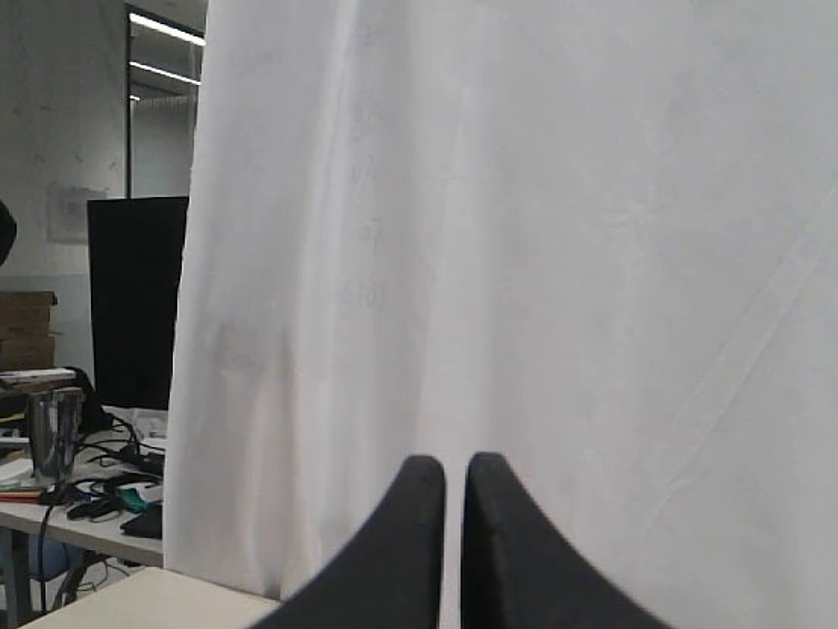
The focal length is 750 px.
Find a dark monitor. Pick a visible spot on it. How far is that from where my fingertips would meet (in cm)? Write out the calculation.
Where the fingertips would meet: at (444, 544), depth ≈ 12.0 cm
Dark monitor: at (135, 234), depth ≈ 130.2 cm
Forward = object depth − fingertip depth = 130.2 − 12.0 = 118.2 cm
Right of the fingertips ≈ -51.9 cm
Down from the fingertips ≈ -20.7 cm
Distance = √(forward² + right² + down²) = √(118.2² + (-51.9)² + (-20.7)²) = 130.7 cm
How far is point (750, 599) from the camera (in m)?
0.717
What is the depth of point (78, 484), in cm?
136.0
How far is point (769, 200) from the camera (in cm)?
68.4
